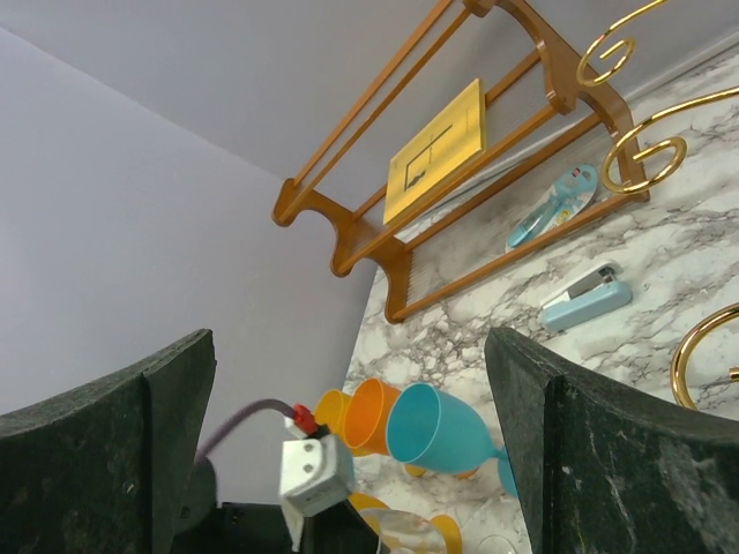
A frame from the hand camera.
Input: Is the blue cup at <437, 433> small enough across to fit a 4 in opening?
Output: yes
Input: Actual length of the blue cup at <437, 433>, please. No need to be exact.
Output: It comes to about 4 in.
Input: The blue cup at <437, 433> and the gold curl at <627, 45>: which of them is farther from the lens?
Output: The more distant is the gold curl.
